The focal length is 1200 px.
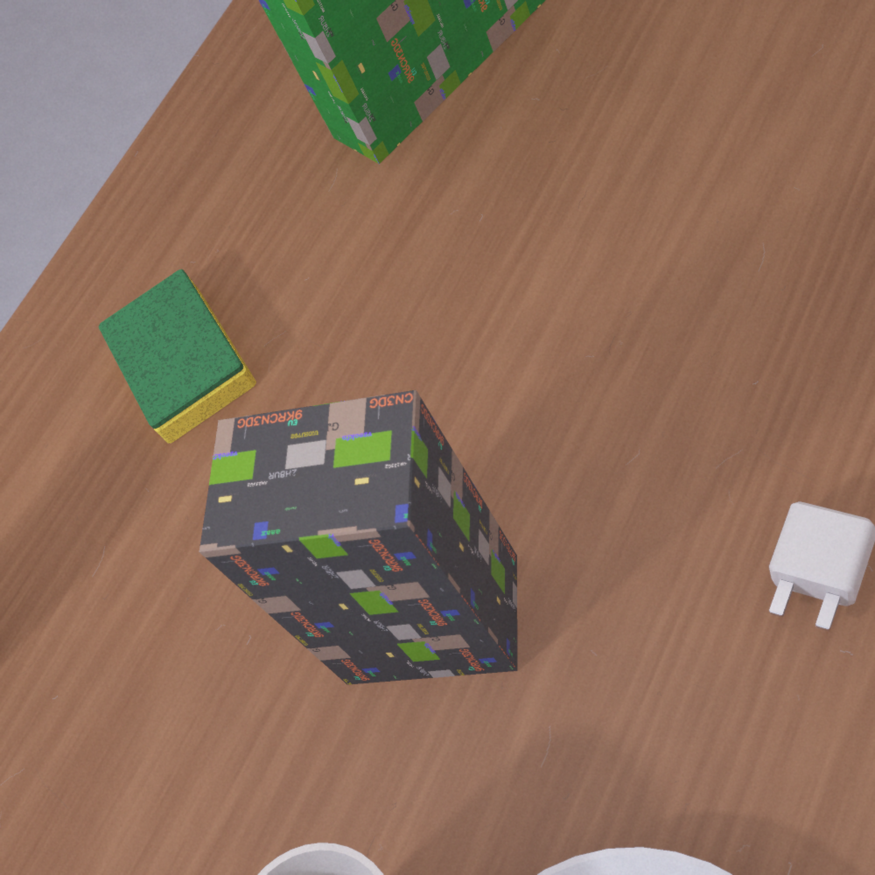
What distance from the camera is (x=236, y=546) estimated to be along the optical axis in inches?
19.54

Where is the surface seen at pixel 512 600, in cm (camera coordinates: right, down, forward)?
(3.9, 8.4, 62.0)

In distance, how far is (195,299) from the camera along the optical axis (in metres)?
0.784

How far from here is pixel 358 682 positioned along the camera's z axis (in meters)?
0.633

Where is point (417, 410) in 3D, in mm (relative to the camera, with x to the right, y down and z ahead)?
(-8, -11, 507)

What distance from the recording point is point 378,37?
77.2 centimetres

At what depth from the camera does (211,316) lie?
2.534 feet

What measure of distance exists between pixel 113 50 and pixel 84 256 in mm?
1582

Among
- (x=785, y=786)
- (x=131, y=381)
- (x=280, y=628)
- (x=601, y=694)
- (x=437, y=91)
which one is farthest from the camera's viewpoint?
(x=437, y=91)

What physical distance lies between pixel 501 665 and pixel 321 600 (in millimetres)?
113

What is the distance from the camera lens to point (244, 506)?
1.657ft

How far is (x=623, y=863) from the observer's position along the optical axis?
1.727ft

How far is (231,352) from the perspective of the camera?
750mm

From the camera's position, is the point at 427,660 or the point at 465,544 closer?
the point at 465,544

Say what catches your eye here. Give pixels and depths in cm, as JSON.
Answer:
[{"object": "sponge", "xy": [176, 356], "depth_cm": 76.3}, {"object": "plug", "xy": [821, 558], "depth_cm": 56.6}]

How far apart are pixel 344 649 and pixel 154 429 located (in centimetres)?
23.1

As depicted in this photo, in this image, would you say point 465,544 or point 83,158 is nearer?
point 465,544

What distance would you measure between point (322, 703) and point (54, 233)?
1.633m
